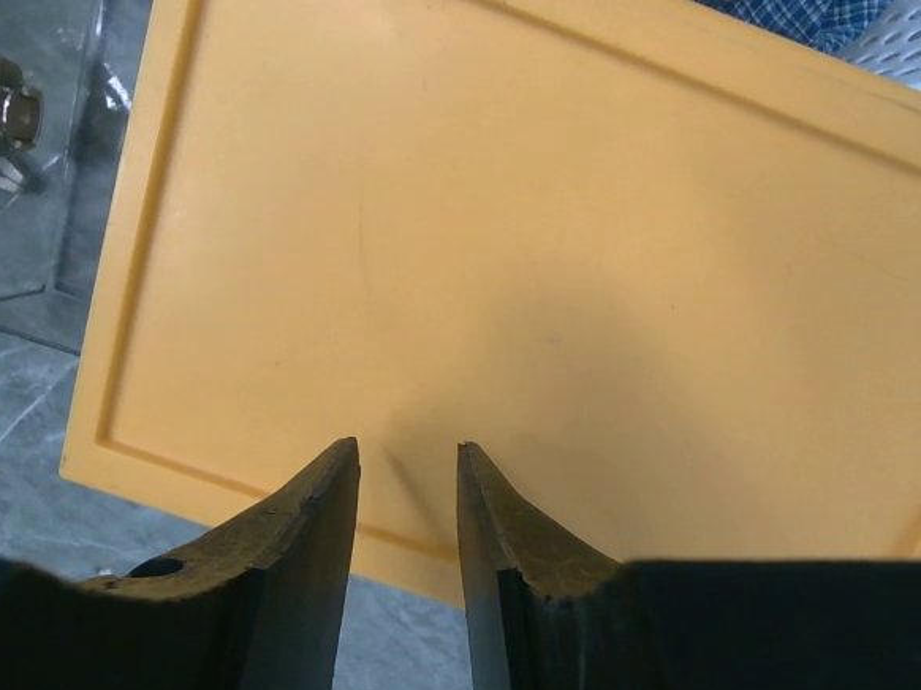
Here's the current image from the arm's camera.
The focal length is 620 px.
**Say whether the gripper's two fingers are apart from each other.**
Yes, there is a gap between the two fingers.

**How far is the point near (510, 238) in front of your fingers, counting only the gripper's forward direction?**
about 4.0 centimetres

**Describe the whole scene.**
A large, flat yellow-orange board with a groove running near its edges lies at an angle on a grey, marble-patterned surface. Two dark gripper fingers reach in from the bottom, while a clear plastic item with a metallic part sits at the left. Part of a checked blue cloth and a pale, perforated object show at the top right.

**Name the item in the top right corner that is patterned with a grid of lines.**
Blue checked fabric

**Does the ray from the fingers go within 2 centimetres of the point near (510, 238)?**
no

